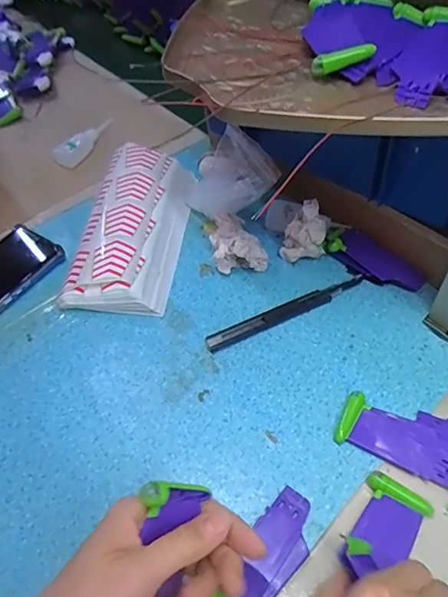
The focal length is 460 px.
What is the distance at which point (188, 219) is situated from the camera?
0.52 metres

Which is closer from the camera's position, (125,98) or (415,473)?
(415,473)

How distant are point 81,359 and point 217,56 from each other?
0.918 feet

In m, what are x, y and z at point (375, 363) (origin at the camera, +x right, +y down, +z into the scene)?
(0.128, 0.055, 0.391)

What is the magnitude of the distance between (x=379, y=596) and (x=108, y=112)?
0.62m

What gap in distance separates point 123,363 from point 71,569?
199mm

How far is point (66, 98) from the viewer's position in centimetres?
69.9

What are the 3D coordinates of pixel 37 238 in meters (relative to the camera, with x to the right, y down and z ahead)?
(-0.200, -0.065, 0.496)

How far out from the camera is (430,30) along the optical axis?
333 mm

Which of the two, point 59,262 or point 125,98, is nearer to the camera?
point 59,262

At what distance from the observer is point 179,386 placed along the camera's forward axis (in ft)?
1.28

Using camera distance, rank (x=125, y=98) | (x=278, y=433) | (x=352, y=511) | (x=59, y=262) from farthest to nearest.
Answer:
(x=125, y=98) → (x=59, y=262) → (x=278, y=433) → (x=352, y=511)

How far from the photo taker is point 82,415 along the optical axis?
15.08 inches

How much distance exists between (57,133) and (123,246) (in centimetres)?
27.4

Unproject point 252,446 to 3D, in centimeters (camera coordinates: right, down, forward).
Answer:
(2.2, 11.3, 35.6)

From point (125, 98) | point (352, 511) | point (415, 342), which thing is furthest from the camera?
point (125, 98)

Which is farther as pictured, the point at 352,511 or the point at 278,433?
the point at 278,433

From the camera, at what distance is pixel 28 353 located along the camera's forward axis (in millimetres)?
424

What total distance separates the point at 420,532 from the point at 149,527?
7.36 inches

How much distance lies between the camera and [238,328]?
418mm

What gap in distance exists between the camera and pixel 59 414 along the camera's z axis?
384 mm

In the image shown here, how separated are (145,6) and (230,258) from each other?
0.68 meters

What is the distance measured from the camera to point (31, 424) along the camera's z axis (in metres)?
0.38
